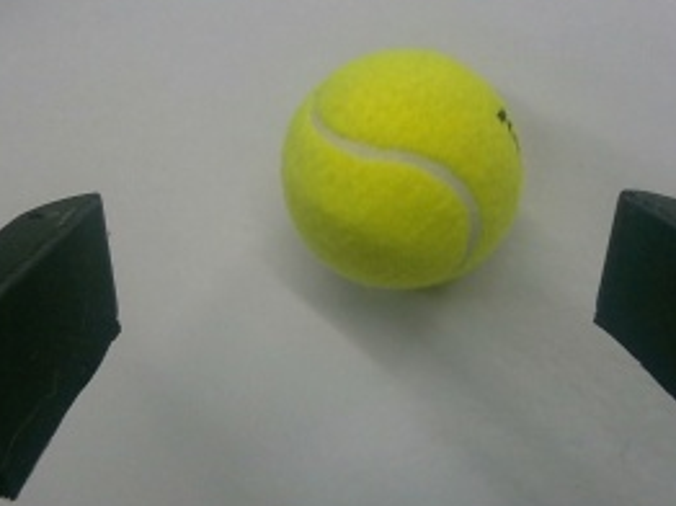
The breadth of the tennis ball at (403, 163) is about 58 millimetres.
